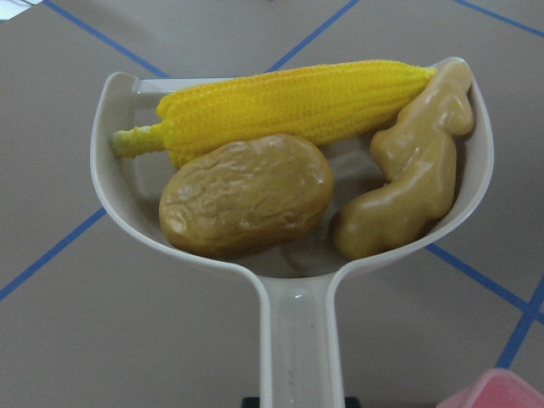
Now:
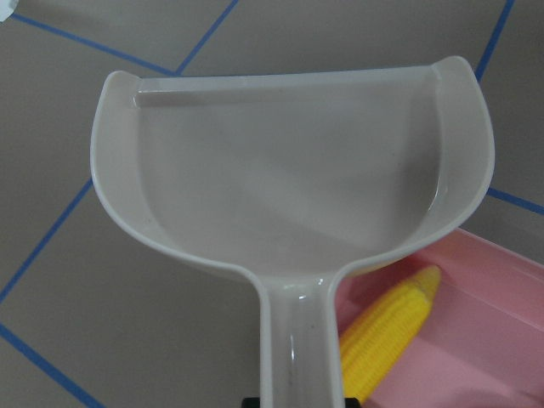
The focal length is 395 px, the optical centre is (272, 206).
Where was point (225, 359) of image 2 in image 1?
[208, 368]
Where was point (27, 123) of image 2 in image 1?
[87, 50]
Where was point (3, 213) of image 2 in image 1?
[30, 131]
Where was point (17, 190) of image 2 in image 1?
[52, 113]
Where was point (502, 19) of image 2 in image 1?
out of view
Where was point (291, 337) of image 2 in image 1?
moved
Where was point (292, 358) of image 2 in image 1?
moved
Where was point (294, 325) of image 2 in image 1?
moved
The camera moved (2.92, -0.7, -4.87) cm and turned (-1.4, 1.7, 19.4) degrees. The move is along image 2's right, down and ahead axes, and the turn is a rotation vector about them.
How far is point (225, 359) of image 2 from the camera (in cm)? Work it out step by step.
Same point in image 1: (208, 368)
Lens distortion: small
With the camera's turn undone = (208, 368) rotated by (1.4, -1.7, -19.4) degrees = (252, 371)
Disparity in x = 252 - 225 = 27 px
Pixels from centre = 252 - 272 = -20 px
Depth = (focal length * move right - pixels from centre * move ahead) / disparity = (395 * 2.92 - (-20) * (-4.87)) / 27 = (1153.4 - 97.4) / 27 = 1056 / 27 = 39.1 cm
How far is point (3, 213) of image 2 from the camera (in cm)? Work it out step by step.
Same point in image 1: (30, 131)
Lens distortion: small
With the camera's turn undone = (30, 131) rotated by (1.4, -1.7, -19.4) degrees = (0, 208)
Disparity in y = 208 - 213 = -5 px, too small to triangulate
Depth ≈ 52.4 cm
